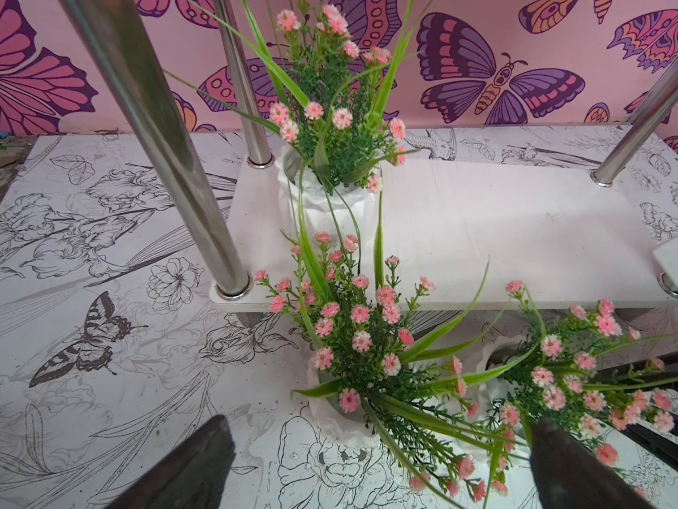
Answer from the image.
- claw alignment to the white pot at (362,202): left 0.016m, then up 0.018m
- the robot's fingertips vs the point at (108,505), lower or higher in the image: higher
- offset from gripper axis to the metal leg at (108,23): left 0.104m, then up 0.112m
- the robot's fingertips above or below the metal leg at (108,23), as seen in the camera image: below
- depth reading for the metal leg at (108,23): 0.114m
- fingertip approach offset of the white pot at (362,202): 0.178m
